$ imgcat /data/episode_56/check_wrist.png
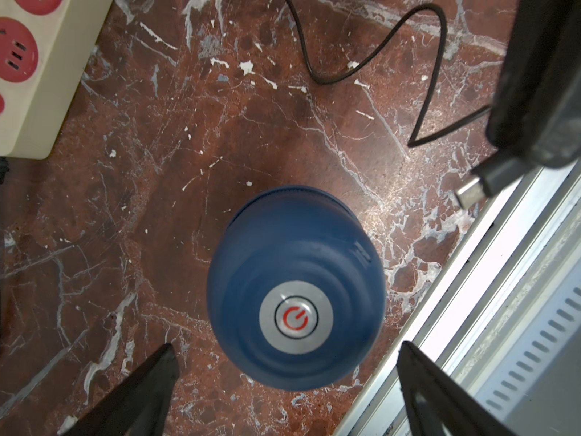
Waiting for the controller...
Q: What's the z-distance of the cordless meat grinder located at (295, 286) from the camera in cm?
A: 9.5 cm.
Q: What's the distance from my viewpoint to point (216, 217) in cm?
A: 20.6 cm.
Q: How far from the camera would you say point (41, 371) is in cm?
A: 23.0 cm.
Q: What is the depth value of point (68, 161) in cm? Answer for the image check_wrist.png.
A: 19.7 cm.
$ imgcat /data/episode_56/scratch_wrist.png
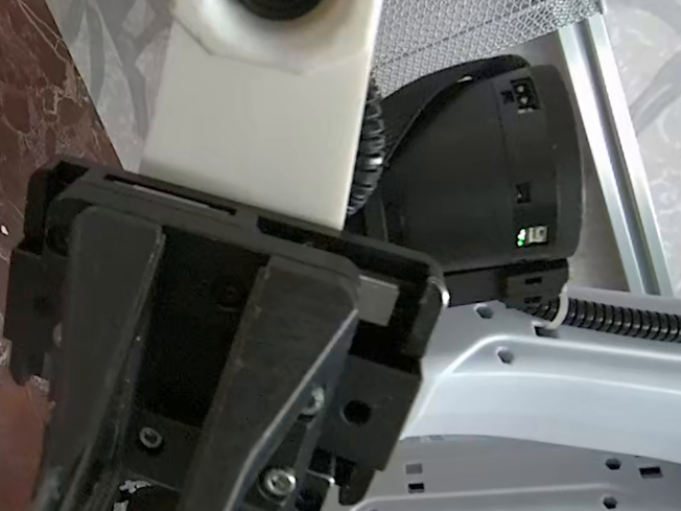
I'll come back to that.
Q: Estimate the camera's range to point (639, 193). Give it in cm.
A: 69.1 cm.
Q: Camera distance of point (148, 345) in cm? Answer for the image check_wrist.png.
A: 22.6 cm.
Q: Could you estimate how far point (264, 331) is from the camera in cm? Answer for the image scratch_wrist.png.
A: 13.8 cm.
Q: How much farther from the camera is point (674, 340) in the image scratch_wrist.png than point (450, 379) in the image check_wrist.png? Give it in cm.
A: 25.9 cm.
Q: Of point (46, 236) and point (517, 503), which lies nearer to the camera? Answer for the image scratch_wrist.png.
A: Point (46, 236).
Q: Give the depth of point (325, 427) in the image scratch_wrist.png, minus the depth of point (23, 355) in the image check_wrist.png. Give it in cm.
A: -5.1 cm.
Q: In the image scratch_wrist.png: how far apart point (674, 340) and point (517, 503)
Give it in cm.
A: 12.4 cm.
